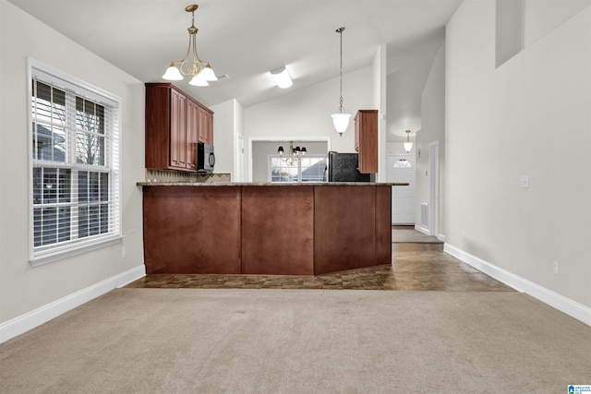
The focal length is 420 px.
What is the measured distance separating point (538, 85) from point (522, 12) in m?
1.51

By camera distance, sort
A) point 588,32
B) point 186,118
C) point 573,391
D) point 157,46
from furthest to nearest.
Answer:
1. point 186,118
2. point 157,46
3. point 588,32
4. point 573,391

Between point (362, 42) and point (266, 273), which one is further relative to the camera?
point (362, 42)

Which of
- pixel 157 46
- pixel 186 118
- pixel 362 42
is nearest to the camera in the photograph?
pixel 157 46

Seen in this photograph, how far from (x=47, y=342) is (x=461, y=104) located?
18.8 feet

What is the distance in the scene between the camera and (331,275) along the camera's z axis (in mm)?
4953

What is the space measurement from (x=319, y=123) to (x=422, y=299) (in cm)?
584

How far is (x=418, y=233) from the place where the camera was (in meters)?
9.31

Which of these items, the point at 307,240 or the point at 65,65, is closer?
the point at 65,65

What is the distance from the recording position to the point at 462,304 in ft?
12.2

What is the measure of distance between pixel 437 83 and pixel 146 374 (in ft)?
25.3

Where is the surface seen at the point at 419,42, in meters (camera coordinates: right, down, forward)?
(2.24, -2.78, 7.53)

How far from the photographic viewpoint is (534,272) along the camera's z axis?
3994 millimetres

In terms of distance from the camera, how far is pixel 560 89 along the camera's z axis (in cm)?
356

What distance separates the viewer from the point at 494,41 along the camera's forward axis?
193 inches

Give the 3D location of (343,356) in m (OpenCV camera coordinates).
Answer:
(0.29, 0.97, 2.54)

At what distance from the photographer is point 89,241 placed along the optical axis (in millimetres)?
3908

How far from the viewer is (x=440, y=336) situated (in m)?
2.89

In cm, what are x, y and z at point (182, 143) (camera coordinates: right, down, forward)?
(-151, -72, 559)

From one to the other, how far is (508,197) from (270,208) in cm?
264

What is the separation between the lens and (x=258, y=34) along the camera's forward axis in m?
5.12

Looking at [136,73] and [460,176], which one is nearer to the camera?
[136,73]

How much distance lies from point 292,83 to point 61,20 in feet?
17.8
